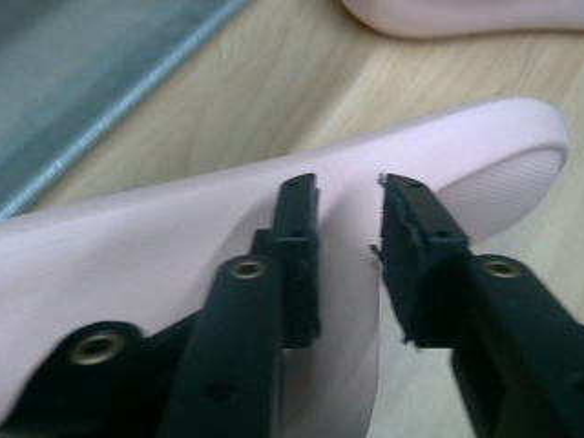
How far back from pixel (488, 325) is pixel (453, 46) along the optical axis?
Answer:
0.199 metres
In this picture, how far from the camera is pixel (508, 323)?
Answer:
0.059 metres
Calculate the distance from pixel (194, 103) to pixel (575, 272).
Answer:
0.242 metres
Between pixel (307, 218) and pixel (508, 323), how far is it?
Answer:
0.046 metres
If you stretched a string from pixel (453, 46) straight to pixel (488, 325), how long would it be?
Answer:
0.253 metres
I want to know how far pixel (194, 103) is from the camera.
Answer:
0.232 metres
